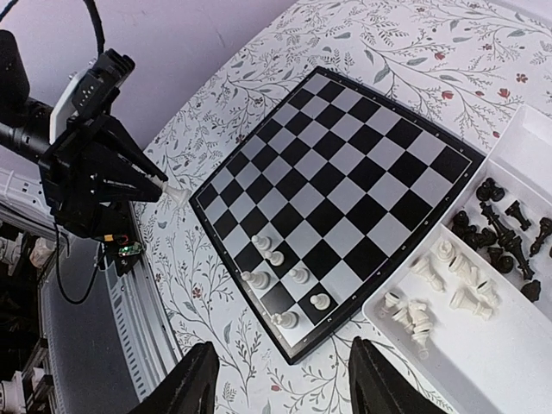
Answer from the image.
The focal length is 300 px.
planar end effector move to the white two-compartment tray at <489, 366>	7.1 inches to the right, 4.5 inches down
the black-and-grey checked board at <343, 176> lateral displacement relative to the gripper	2.8 inches to the right
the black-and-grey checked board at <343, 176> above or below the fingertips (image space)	above
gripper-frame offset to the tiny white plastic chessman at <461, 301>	6.0 inches to the right, 2.9 inches down, 3.5 inches forward
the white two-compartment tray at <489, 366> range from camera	7.1 inches
